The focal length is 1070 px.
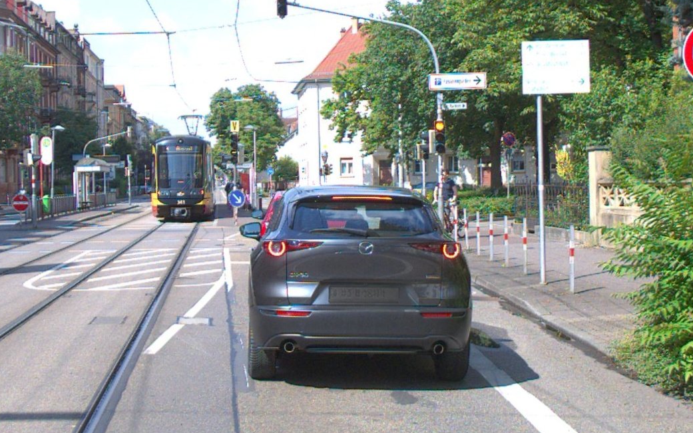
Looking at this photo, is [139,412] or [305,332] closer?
[139,412]

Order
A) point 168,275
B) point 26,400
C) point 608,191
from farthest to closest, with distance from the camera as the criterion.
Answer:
point 608,191
point 168,275
point 26,400

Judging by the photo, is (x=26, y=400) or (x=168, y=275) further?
(x=168, y=275)

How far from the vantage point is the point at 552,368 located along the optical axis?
9640 mm

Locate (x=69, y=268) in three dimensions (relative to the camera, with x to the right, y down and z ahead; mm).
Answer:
(-5249, 942, 20247)

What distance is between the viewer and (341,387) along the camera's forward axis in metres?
8.35

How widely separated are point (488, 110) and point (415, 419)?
41689mm

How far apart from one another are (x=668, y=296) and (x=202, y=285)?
9234mm

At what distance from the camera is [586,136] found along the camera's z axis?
2517 centimetres

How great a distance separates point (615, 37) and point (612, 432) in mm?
29847

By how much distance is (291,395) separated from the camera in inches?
314

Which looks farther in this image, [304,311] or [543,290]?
[543,290]

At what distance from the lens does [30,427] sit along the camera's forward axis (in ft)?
23.1

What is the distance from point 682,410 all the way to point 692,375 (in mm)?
408

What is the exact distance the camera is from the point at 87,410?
734 centimetres

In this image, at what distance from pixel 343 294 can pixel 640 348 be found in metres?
3.30

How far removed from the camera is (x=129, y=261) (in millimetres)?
21825

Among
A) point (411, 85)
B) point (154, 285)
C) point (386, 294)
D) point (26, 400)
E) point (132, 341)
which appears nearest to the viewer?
point (26, 400)

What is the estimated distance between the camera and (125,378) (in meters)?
8.47

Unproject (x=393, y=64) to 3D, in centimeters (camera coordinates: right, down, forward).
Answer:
(210, -645, 4792)

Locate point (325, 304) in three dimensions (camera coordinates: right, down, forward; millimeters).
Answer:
(-157, 625, 8061)

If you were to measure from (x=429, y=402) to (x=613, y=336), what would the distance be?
14.4ft

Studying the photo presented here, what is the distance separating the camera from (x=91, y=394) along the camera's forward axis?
7.91m
